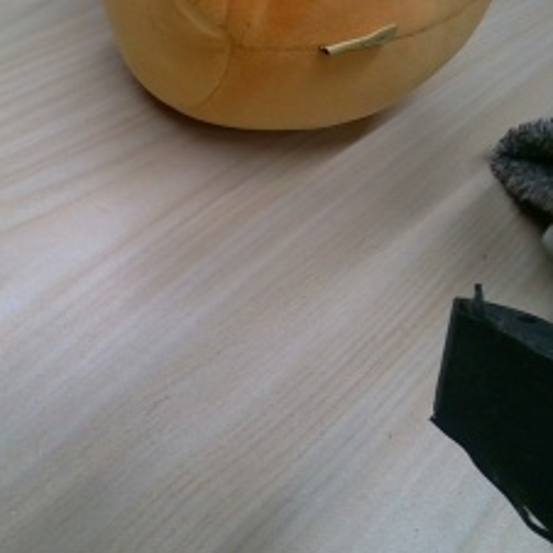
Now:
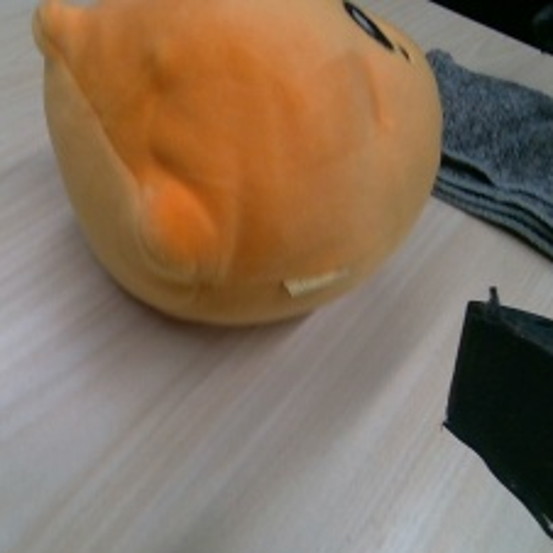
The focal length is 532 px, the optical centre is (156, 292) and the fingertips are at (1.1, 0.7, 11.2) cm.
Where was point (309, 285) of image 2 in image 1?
[351, 42]
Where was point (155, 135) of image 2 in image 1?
out of view
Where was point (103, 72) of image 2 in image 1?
out of view
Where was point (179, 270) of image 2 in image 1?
[209, 16]
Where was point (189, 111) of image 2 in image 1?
out of view
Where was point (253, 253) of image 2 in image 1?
[288, 3]
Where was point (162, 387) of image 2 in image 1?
[187, 193]
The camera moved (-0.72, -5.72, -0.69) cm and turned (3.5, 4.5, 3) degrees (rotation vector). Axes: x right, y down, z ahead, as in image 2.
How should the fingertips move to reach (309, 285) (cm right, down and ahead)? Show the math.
In image 1: (351, 42)
Lens distortion: small
Corrected for the turn = (351, 42) rotated by (-3.5, -4.5, -3) degrees = (289, 78)
Shift in y = 78 − 285 = -207 px
Pixels from centre = 78 − 292 = -214 px
Depth = (focal length × move down − pixels from centre × move ahead) / shift = (532 × (-5.72) − (-214) × (-0.69)) / (-207) = (-3043.04 − 147.66) / (-207) = -3190.7 / (-207) = 15.4 cm
Right of the camera = (x − centre x) × depth / focal length = (309 − 156) × 15.4 / 532 = 4.4 cm
Down from the camera = (y − centre y) × depth / focal length = (285 − 292) × 15.4 / 532 = -0.2 cm
Offset = (right, down, depth) − fingertips = (4.4, -0.2, 15.4) − (1.1, 0.7, 11.2) = (3.3, -0.9, 4.2) cm
Between the fingers? no
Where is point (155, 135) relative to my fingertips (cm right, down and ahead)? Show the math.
In image 1: out of view, so can't triangulate
Depth by eye ≈ 14.4 cm
Right of the camera = (x − centre x) × depth / focal length = (155 − 156) × 14.4 / 532 = 0.0 cm
Down from the camera = (y − centre y) × depth / focal length = (135 − 292) × 14.4 / 532 = -4.2 cm
Offset = (right, down, depth) − fingertips = (0.0, -4.2, 14.4) − (1.1, 0.7, 11.2) = (-1.1, -4.9, 3.2) cm
Between the fingers? no
